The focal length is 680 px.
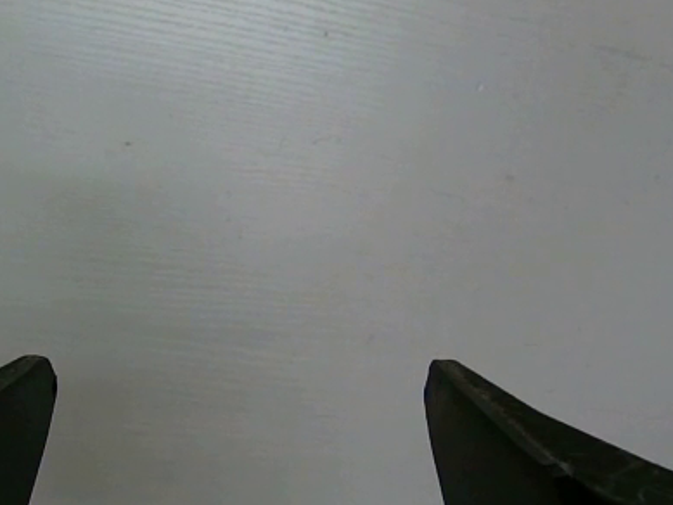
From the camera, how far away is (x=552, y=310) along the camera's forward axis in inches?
16.74

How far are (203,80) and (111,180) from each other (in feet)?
0.227

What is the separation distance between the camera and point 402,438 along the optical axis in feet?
1.349

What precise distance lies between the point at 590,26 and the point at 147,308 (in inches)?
11.41

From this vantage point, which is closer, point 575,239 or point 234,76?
point 234,76

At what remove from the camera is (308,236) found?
375mm

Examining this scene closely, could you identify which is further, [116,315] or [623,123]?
[623,123]

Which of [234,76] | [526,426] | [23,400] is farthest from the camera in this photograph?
[234,76]

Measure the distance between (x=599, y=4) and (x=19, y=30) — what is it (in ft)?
1.012

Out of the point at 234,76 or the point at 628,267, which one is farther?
the point at 628,267

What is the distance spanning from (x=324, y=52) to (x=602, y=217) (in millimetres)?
194

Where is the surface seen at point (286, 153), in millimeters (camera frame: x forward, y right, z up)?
(364, -27, 52)

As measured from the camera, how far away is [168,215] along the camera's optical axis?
1.153 feet

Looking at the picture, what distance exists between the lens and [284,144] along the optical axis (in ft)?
1.191

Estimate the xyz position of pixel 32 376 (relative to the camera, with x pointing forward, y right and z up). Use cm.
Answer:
(13.2, -6.2, -2.5)

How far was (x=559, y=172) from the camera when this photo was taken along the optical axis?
41.1cm

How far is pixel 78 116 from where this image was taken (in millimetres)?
331

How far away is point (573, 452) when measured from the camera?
0.305ft

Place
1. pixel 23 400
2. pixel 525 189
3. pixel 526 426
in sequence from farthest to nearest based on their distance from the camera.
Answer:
pixel 525 189
pixel 23 400
pixel 526 426

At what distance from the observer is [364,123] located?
37.4 centimetres

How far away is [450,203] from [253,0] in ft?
0.501

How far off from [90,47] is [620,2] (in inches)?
11.38

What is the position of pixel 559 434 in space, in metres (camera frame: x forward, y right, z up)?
(0.100, 0.032, -0.026)
